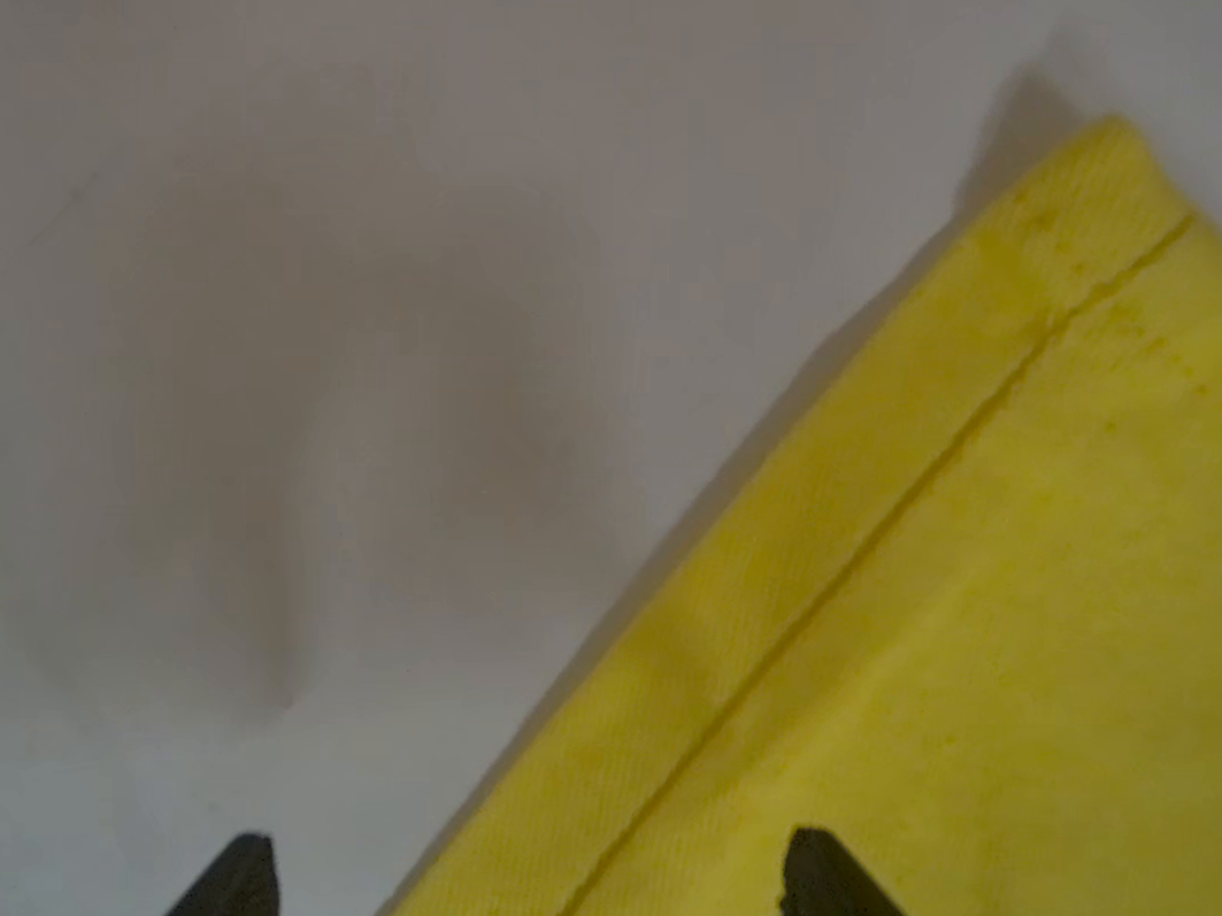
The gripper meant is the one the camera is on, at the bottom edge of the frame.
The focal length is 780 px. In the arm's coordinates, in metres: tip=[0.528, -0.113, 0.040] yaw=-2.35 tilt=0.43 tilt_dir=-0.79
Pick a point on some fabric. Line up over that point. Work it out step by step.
Fabric: pixel (1097, 626)
Where the gripper would land: (519, 795)
Error right in the image ≈ 0.084 m
Error up in the image ≈ 0.024 m
Image right, in the arm's axes = (cos(yaw), sin(yaw)) = (cos(-2.35), sin(-2.35)) = (-0.703, -0.711)
Image up, in the arm's axes = (-sin(yaw), cos(yaw)) = (0.711, -0.703)
Move = error right · image right + error up · image up = 0.084 · (-0.703, -0.711) + 0.024 · (0.711, -0.703) = (-0.042, -0.077) m
Target = tip + move = (0.528, -0.113) + (-0.042, -0.077) = (0.486, -0.190) m
Length of the move = √((-0.042)² + (-0.077)²) = 0.088 m
Already lined up (within 0.02 m)? 0.088 ≥ 0.02, so no
